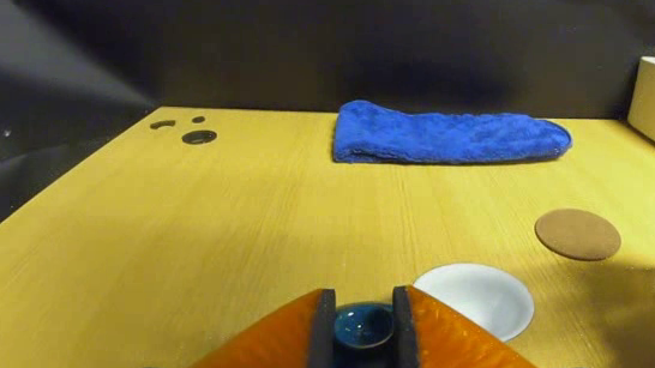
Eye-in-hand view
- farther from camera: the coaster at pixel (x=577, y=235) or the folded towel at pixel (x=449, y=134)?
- It's the folded towel.
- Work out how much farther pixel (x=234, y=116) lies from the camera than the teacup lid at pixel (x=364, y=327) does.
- Pixel (x=234, y=116) sits 52.2 centimeters further back.
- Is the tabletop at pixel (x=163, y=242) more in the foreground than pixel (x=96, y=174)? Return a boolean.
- true
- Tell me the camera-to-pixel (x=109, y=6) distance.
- About 49.7 centimeters.
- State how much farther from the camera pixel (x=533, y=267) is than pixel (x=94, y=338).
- About 7.6 centimeters.
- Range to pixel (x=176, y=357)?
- Pixel (x=176, y=357) sits about 21.8 centimeters away.
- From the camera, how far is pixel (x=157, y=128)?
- Roughly 59.7 centimeters from the viewpoint.
